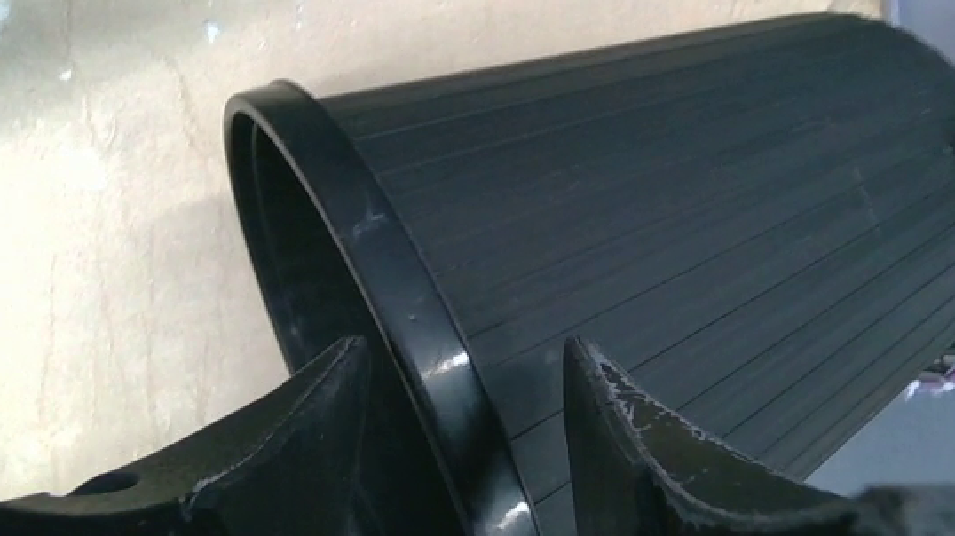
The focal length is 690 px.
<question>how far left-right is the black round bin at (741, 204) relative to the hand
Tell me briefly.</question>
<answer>Looks like 74mm right.</answer>
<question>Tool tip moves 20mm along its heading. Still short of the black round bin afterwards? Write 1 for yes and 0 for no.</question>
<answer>1</answer>
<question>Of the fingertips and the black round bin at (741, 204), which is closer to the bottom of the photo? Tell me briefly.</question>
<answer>The fingertips are nearer the bottom of the photo than the black round bin at (741, 204).</answer>
